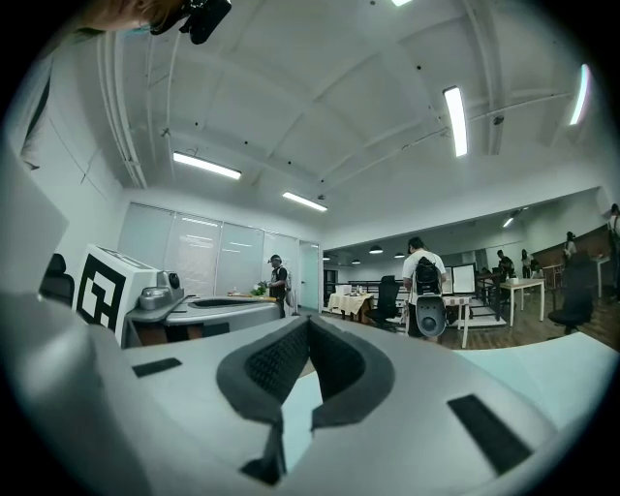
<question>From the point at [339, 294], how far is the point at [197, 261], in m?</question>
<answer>3.198</answer>
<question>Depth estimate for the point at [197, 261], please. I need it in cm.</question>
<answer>265.6</answer>
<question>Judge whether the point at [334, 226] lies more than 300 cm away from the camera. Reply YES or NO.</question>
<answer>YES.</answer>
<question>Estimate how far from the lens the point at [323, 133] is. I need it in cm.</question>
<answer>233.7</answer>
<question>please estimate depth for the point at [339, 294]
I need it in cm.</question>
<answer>317.1</answer>
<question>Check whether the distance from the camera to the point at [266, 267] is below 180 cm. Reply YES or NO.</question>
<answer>NO.</answer>
